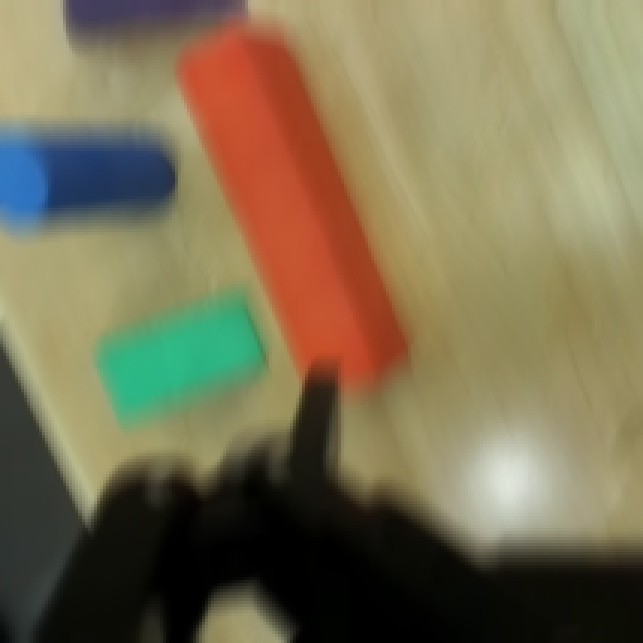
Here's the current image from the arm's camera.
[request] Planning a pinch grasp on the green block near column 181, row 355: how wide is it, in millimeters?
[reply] 38
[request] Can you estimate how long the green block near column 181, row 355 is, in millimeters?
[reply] 74
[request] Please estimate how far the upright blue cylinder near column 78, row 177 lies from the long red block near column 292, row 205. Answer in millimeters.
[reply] 90
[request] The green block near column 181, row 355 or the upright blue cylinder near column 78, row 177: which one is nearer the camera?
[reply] upright blue cylinder
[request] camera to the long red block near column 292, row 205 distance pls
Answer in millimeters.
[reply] 261
